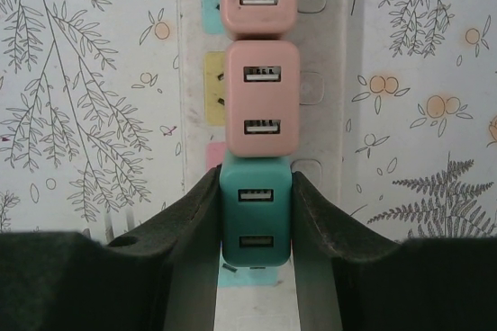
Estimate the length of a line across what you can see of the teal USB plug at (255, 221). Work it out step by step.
Real size ~ 3.9 cm
Edges: (255, 158), (255, 266)
Size in the image = 266 - 158 = 108 px
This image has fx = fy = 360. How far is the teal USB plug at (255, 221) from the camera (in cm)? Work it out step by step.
Depth = focal length * real size / size in the image = 360 * 3.9 / 108 = 13.0 cm
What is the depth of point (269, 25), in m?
0.12
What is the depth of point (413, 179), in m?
0.21
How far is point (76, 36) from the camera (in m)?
0.19
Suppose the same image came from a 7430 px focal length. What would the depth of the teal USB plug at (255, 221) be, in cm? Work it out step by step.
Depth = focal length * real size / size in the image = 7430 * 3.9 / 108 = 268.3 cm
